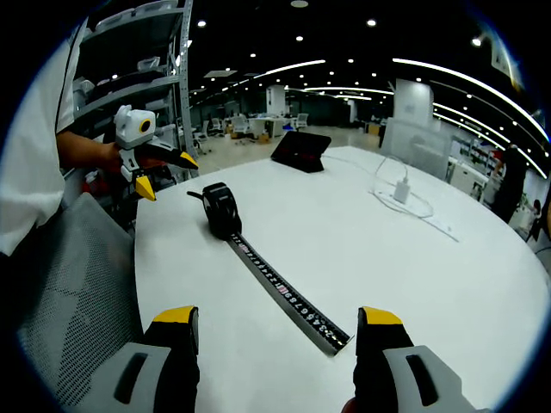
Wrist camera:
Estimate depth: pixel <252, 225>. 13.3 inches
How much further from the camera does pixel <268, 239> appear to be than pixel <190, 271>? 2.4 inches
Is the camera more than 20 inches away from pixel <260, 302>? no
